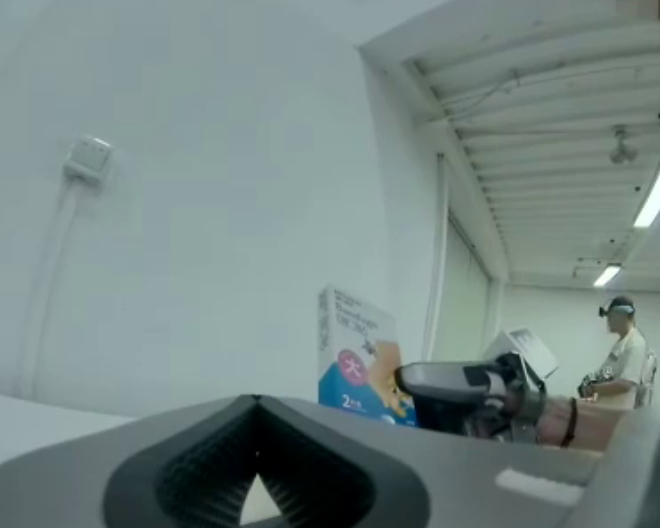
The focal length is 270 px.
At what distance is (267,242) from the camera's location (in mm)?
764

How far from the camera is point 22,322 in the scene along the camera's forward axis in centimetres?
29.2

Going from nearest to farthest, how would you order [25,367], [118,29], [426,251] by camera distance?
[25,367] → [118,29] → [426,251]

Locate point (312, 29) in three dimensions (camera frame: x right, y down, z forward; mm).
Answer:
(-17, -1007, 948)

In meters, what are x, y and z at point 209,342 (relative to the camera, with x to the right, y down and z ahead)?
(-0.300, 0.204, 0.619)

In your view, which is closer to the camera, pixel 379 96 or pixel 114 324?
pixel 114 324

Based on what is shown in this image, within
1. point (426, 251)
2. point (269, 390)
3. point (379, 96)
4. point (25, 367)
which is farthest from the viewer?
point (426, 251)

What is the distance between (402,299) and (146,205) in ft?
4.198

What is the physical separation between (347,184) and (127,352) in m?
0.951

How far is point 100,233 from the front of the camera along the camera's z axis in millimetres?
421

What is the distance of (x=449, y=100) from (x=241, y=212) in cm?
175.8

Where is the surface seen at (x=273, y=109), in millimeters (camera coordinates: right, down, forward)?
(-162, -500, 778)

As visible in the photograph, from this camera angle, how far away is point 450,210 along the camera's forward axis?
8.679 ft

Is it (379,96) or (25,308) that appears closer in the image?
(25,308)

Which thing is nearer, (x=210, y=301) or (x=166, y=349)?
(x=166, y=349)

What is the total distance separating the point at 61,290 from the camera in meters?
0.358

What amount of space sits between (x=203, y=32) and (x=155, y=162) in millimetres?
460

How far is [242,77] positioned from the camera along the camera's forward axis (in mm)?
689

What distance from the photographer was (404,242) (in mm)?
1463

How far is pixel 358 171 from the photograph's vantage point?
3.715ft

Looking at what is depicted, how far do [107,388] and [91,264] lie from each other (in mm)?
283

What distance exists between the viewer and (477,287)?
3456mm

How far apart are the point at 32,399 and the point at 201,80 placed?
34.96 inches
